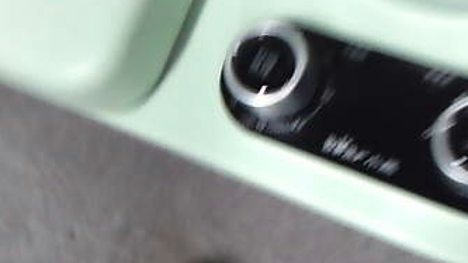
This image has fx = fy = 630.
will need to grip the knob at pixel (270, 72), how wide is it Edge to edge, the knob at pixel (270, 72) spans 3.4 cm.
The knob at pixel (270, 72) — depth? Along the camera's viewing axis, the knob at pixel (270, 72) is 23.9 cm out.
